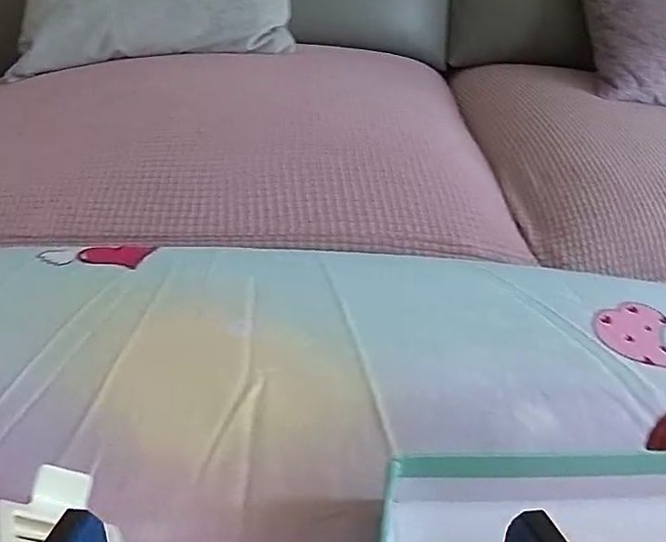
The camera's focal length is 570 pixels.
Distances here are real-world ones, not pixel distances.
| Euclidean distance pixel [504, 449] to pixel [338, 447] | 76 millimetres |
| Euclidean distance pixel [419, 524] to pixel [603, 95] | 676 millimetres |
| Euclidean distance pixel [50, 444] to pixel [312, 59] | 609 millimetres |
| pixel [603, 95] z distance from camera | 689 millimetres |
